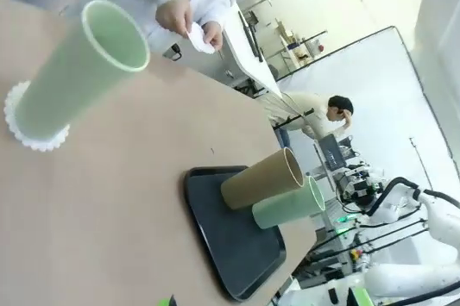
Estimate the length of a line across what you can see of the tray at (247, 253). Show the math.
True size ~ 25.9 cm
Opposite edges: (208, 167), (262, 283)
Apparent size = sqrt((262 - 208)**2 + (283 - 167)**2) = 128 px
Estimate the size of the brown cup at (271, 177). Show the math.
True size ~ 17.1 cm
Opposite edges: (224, 201), (298, 164)
Apparent size = sqrt((298 - 224)**2 + (201 - 164)**2) = 83 px
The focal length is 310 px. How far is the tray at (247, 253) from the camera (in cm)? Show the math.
Distance from the camera = focal length * true size / apparent size = 310 * 25.9 / 128 = 62.7 cm
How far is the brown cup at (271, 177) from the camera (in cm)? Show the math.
Distance from the camera = focal length * true size / apparent size = 310 * 17.1 / 83 = 63.9 cm
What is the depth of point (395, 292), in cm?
87.6
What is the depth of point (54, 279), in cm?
25.1
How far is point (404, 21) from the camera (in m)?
3.78
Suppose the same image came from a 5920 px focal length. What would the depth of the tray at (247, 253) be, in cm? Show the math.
Distance from the camera = focal length * true size / apparent size = 5920 * 25.9 / 128 = 1197.9 cm
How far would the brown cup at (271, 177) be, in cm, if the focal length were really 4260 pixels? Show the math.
Distance from the camera = focal length * true size / apparent size = 4260 * 17.1 / 83 = 877.7 cm
